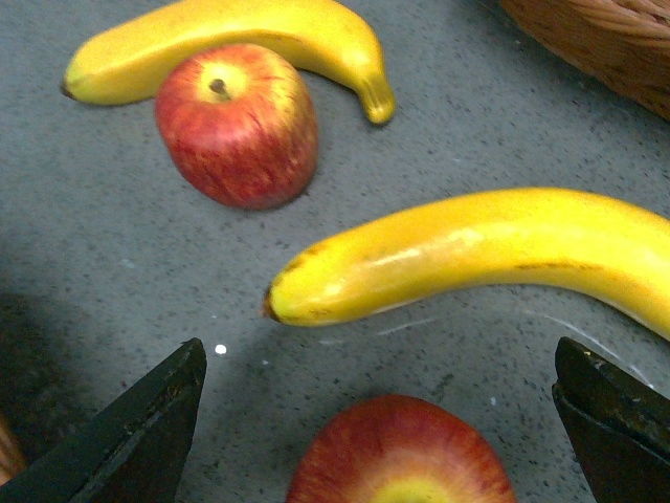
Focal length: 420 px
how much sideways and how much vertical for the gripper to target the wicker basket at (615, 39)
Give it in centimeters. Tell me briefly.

The offset is 12.2 cm to the right and 6.1 cm up.

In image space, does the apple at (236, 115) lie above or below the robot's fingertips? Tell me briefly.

The apple at (236, 115) appears above the robot's fingertips in the shot.

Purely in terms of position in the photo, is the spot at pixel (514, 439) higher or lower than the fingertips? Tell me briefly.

In the photo, the spot at pixel (514, 439) appears lower than the fingertips.

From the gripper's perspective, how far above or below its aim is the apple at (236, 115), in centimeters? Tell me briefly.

About 3.6 cm up.

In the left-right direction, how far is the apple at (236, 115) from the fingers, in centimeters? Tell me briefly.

Looks like 4.8 cm to the left.

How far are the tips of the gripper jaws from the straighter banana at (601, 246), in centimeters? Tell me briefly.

About 11.4 cm straight-line.

